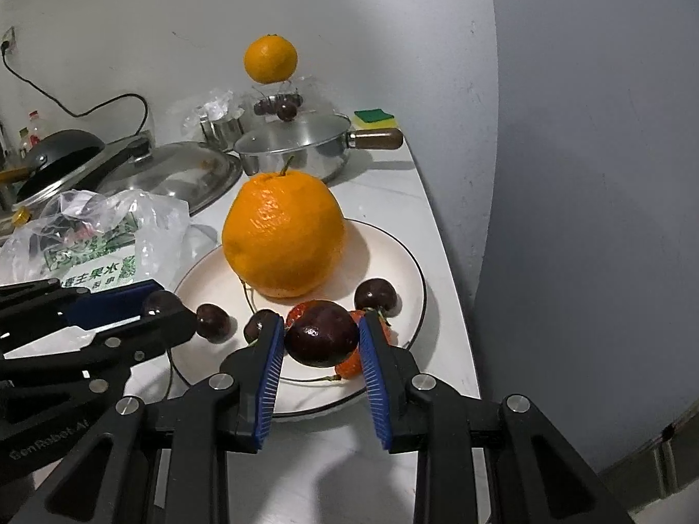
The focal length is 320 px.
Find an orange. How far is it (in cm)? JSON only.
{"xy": [283, 232], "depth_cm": 19.8}
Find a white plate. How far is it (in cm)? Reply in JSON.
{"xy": [375, 253], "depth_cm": 25.6}
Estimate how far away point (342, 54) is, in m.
0.584
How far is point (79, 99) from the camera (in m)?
0.674
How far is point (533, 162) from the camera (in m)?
0.339
